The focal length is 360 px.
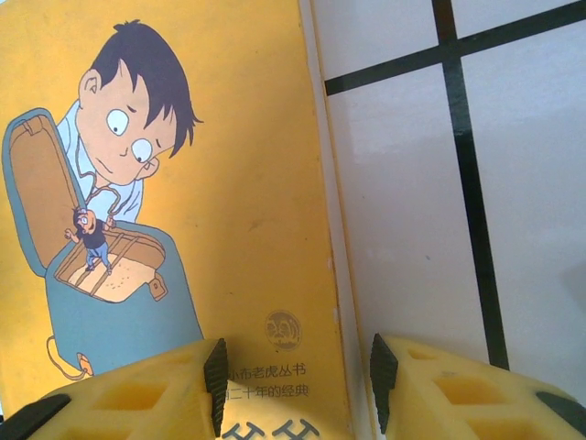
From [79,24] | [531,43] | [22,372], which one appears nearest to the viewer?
[531,43]

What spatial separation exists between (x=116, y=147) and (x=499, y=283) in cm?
10.4

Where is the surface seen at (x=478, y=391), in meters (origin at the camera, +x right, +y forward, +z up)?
(0.036, 0.070, -0.033)

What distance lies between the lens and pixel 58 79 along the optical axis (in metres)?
0.106

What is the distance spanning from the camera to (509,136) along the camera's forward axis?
3.07 inches

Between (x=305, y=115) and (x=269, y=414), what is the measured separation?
7.3 cm

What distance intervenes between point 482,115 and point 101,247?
107mm

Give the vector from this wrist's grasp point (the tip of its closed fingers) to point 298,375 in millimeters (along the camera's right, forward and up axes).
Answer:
(-1, -6, -2)

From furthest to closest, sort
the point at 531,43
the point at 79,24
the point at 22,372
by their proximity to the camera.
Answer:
the point at 22,372 → the point at 79,24 → the point at 531,43

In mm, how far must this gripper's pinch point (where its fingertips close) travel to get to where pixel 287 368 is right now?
7

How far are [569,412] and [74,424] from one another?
7.8 centimetres

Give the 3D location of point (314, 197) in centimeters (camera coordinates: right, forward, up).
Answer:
(0.5, 8.2, 0.6)

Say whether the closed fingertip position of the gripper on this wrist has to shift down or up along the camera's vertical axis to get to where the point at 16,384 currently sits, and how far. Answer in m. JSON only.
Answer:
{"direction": "down", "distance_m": 0.024}

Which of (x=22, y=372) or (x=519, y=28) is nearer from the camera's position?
(x=519, y=28)

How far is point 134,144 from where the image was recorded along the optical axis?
0.322ft

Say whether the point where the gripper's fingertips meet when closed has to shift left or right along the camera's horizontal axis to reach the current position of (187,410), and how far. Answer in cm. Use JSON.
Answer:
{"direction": "left", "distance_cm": 2.1}

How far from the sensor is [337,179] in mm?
94

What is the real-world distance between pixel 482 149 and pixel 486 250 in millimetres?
23

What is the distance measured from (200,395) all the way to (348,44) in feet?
0.287

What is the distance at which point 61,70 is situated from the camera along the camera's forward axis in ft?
0.344

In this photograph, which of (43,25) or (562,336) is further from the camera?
(43,25)

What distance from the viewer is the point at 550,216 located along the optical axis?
77mm

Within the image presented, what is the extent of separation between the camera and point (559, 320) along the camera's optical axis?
7.8 centimetres

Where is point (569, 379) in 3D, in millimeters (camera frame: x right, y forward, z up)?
(60, 78, -34)

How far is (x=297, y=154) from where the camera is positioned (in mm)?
83

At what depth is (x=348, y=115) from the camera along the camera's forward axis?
91 millimetres

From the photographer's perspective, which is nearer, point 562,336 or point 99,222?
point 562,336
